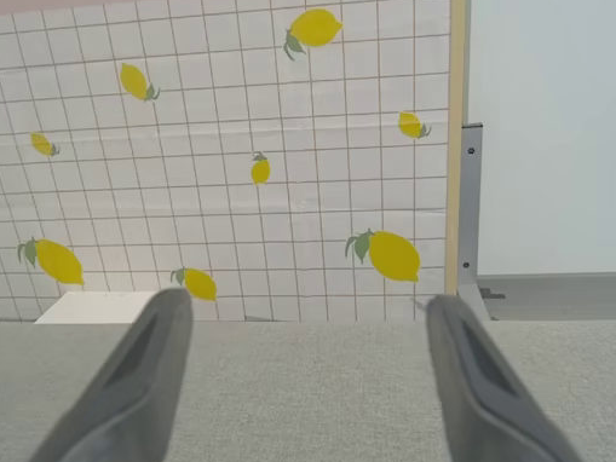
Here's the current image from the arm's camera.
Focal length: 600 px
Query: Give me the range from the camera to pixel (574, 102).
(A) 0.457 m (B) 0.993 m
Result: B
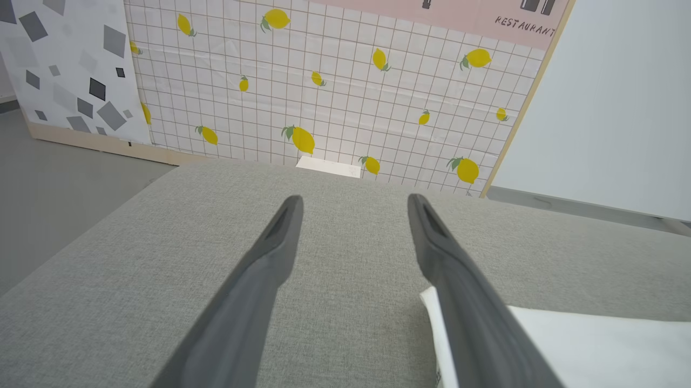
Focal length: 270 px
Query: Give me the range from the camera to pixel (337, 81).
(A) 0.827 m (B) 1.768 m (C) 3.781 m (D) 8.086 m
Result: A
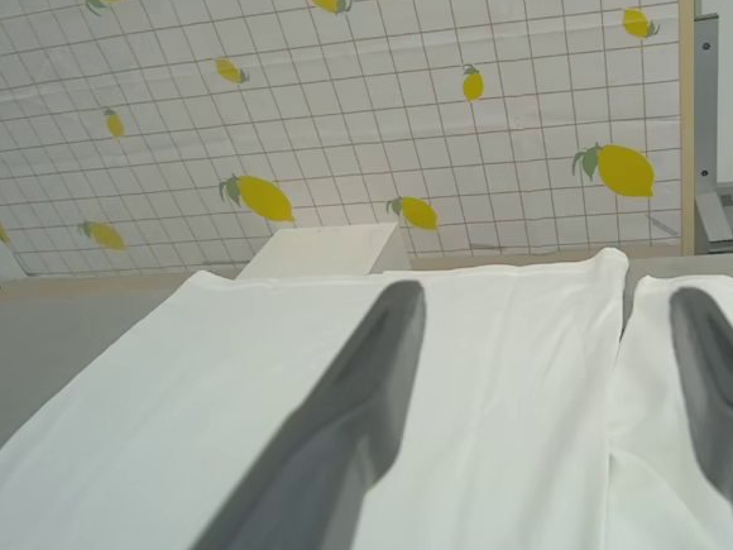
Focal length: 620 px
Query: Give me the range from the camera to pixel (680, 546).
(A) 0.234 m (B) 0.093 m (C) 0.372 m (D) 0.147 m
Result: A
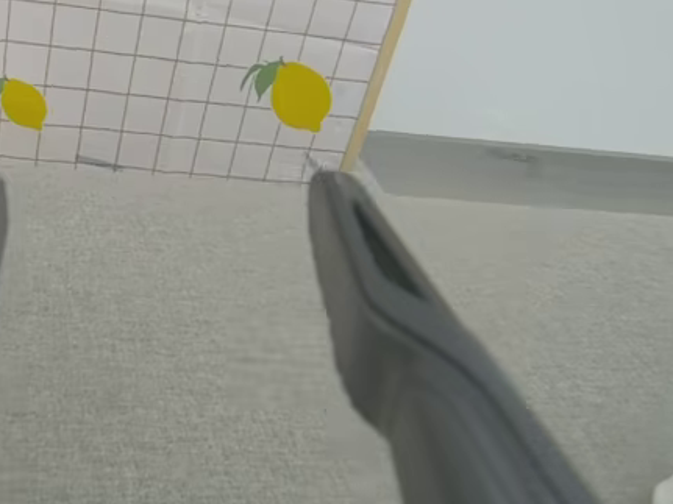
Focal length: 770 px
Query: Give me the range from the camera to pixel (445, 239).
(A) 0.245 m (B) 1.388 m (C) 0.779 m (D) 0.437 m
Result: D
